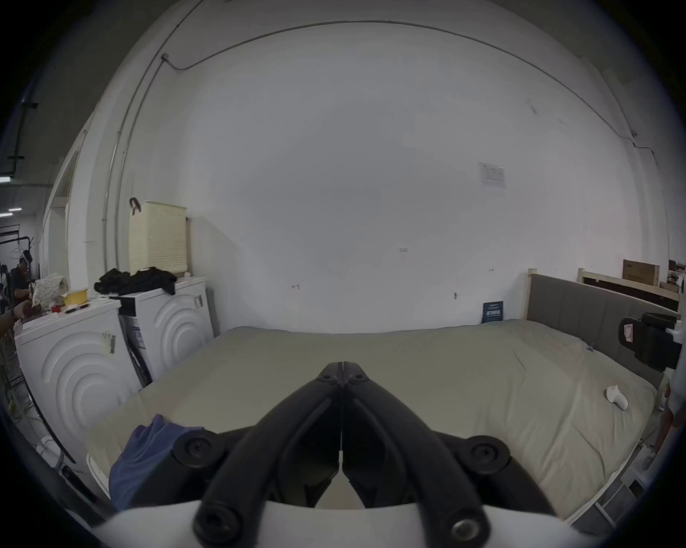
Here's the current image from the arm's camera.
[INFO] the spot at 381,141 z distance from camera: 43.1 inches
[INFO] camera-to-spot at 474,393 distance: 20.5 inches
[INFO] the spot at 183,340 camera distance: 34.8 inches
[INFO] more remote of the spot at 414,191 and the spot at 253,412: the spot at 414,191
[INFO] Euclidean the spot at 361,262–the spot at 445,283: 20.8 inches
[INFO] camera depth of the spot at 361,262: 46.6 inches
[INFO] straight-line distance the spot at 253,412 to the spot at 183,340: 28.3 inches
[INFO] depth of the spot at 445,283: 45.6 inches
